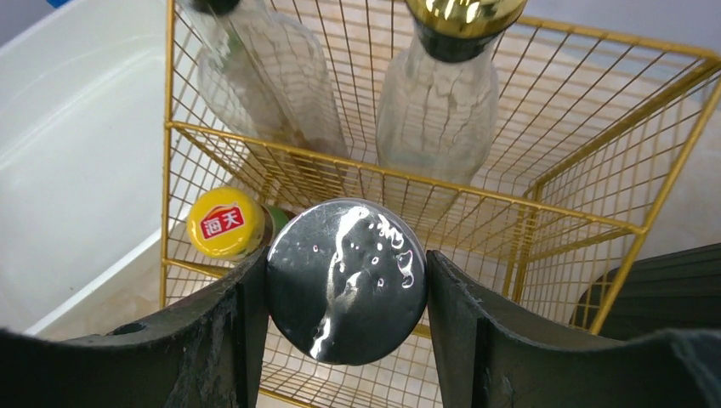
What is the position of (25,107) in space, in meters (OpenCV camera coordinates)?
(-0.386, -0.114, 0.418)

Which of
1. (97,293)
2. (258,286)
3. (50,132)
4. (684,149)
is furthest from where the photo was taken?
(50,132)

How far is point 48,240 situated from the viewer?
0.410m

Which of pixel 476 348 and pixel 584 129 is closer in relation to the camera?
pixel 476 348

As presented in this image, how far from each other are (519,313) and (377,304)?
0.049 meters

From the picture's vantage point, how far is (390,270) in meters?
0.121

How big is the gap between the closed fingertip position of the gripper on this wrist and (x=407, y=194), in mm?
76

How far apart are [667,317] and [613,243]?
0.157 m

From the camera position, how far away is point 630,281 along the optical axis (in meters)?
0.286

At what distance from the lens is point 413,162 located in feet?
0.596

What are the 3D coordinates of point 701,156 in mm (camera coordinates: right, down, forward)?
(348, -51, 370)

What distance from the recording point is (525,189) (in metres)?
0.375

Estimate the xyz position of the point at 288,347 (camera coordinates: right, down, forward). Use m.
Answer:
(-0.072, 0.141, 0.367)

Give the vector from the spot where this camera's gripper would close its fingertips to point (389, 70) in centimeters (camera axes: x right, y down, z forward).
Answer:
(1.7, -8.4, 2.1)

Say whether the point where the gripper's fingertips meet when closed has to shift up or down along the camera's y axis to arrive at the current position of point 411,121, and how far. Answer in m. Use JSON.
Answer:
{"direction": "up", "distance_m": 0.058}

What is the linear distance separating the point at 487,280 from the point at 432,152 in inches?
9.16

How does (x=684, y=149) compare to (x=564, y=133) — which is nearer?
(x=684, y=149)

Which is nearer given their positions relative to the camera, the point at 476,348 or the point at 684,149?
the point at 476,348

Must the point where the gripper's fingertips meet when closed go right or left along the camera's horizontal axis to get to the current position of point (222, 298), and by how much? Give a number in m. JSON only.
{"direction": "left", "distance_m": 0.031}

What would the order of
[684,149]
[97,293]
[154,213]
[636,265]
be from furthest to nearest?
[154,213]
[97,293]
[636,265]
[684,149]

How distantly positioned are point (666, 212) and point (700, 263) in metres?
0.167

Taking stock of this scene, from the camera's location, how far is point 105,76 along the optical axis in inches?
17.31

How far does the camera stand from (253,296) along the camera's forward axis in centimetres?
11.2

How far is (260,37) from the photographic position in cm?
15.2

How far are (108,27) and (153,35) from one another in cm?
4.4

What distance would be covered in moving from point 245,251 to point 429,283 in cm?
8.3

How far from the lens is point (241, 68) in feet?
0.528
